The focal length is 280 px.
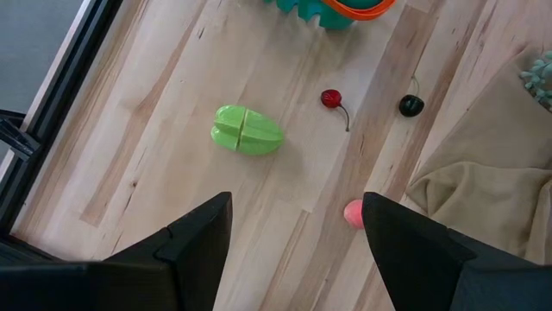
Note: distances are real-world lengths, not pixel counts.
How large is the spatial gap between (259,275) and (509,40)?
40.7cm

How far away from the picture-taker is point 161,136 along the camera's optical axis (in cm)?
33.1

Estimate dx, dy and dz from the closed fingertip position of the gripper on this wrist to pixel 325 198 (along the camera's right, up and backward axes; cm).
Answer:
(4.5, -2.8, -21.6)

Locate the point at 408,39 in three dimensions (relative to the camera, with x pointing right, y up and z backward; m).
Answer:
(0.157, 0.142, -0.333)

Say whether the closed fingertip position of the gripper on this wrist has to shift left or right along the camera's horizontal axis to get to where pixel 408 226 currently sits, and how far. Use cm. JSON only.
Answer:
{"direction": "right", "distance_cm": 2.6}

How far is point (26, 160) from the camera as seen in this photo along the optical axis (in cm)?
31.9

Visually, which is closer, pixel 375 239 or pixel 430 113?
pixel 375 239

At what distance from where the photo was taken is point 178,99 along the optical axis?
33.3cm

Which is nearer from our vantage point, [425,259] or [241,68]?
[425,259]

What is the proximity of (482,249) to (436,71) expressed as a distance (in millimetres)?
326

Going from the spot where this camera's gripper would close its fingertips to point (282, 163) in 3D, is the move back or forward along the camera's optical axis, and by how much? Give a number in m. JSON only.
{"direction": "forward", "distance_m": 0.218}

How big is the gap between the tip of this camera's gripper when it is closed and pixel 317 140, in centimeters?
22.6

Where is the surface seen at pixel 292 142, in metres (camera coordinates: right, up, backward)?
(0.017, 0.019, -0.329)

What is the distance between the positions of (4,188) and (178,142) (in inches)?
8.15

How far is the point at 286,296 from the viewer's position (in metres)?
0.322

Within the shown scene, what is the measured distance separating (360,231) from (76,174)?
1.127 ft

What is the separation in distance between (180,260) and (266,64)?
0.304m

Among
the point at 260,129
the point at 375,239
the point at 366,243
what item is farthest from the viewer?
the point at 366,243

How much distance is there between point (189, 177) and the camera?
0.329 m

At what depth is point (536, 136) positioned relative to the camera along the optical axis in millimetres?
322

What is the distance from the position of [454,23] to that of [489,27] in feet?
0.139

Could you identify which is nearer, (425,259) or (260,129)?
(425,259)

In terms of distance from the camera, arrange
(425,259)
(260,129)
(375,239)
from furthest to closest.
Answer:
(260,129) > (375,239) > (425,259)

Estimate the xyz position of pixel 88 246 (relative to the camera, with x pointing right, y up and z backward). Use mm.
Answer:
(-224, -105, -326)

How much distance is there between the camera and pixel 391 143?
12.89 inches

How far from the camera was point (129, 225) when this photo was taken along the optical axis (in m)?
0.327

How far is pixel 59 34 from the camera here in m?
1.024
